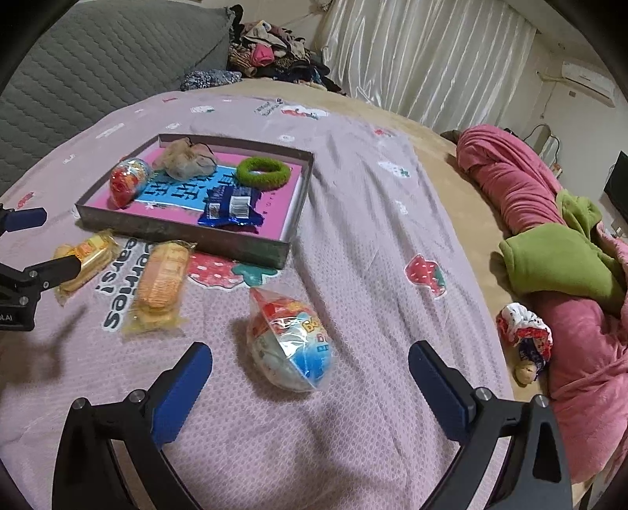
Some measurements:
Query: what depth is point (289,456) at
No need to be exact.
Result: Around 5 in.
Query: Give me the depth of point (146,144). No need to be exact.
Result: Around 12 in.
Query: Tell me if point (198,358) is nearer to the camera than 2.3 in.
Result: No.
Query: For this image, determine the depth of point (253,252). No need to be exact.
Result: Around 9 in.
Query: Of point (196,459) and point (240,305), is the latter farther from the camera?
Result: Yes.
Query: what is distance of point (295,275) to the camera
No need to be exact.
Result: Around 9 in.
